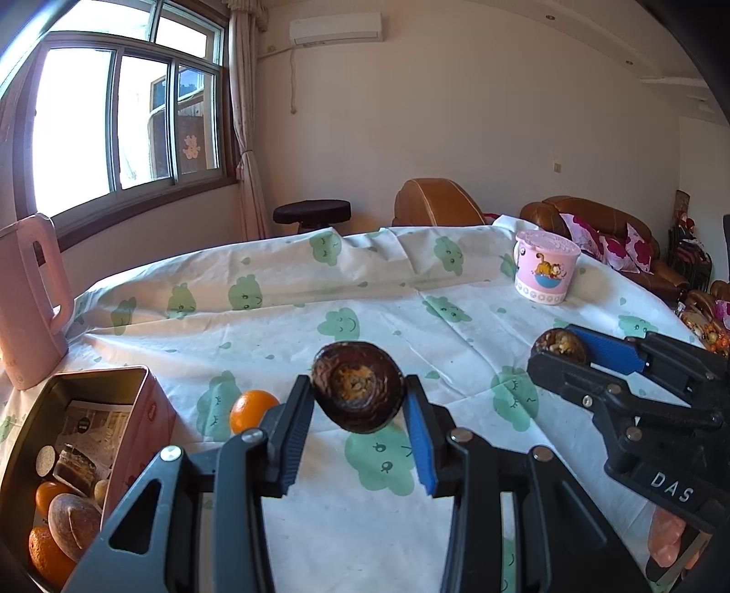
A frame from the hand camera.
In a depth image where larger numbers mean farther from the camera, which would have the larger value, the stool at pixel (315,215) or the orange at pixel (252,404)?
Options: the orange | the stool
the stool

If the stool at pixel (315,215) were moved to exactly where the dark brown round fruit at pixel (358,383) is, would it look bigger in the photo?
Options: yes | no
yes

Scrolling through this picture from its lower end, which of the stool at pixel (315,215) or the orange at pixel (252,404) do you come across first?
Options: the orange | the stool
the orange

